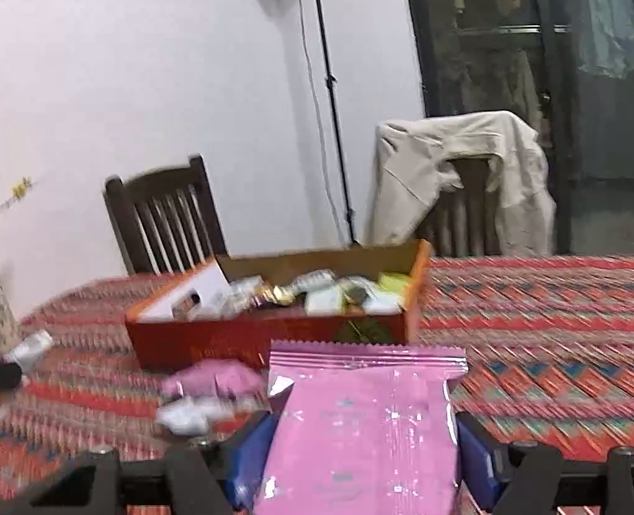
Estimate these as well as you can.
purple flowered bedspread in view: no
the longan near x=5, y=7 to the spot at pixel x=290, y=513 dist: not in this picture
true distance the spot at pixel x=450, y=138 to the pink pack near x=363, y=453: 127.6 cm
